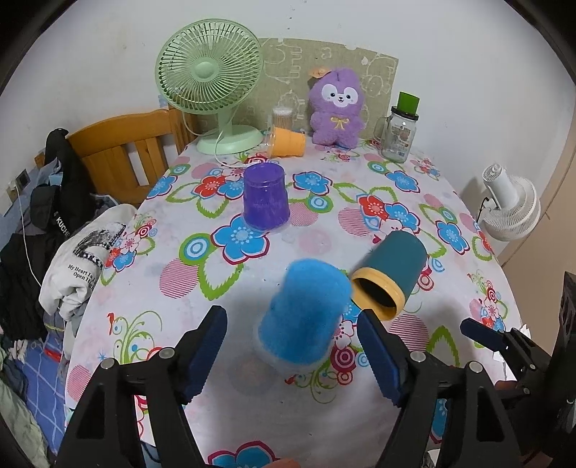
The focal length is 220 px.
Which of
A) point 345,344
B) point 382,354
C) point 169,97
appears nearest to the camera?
point 382,354

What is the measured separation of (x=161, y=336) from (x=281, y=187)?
0.23m

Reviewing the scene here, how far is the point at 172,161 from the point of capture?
645 mm

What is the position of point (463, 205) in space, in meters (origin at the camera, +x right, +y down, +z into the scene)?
(0.428, -0.111, 0.412)

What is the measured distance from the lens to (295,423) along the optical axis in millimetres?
161

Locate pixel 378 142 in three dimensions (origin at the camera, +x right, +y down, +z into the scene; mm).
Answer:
(269, -328, 576)

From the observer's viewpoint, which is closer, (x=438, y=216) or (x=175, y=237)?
(x=175, y=237)

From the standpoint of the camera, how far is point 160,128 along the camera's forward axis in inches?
20.31

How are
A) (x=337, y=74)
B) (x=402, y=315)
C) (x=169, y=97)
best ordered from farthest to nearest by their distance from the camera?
(x=337, y=74), (x=169, y=97), (x=402, y=315)

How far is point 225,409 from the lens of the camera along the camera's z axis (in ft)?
0.54

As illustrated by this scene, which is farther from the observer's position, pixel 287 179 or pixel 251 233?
pixel 287 179

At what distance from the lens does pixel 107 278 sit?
9.58 inches

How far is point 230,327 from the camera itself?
223 mm

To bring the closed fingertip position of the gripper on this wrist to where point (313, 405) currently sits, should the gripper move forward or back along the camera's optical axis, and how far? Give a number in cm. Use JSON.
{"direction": "forward", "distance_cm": 4.3}

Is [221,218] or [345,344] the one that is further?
[221,218]

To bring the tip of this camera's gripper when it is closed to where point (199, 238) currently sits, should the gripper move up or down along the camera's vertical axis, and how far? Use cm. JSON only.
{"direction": "up", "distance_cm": 5.2}

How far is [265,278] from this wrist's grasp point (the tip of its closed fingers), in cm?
13.8

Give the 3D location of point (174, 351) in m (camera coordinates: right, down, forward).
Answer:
(-0.046, 0.040, 0.073)

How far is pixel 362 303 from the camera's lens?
0.24 metres

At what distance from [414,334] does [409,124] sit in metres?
0.47

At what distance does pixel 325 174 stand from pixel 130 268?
39.1cm

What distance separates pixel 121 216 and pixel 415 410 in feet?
2.34

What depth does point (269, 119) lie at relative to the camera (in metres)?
0.56

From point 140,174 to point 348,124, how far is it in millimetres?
740

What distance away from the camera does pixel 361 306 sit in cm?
24.2

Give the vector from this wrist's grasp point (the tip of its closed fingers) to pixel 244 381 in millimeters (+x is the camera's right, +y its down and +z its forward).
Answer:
(-44, 93, 57)

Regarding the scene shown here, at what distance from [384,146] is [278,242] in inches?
16.05
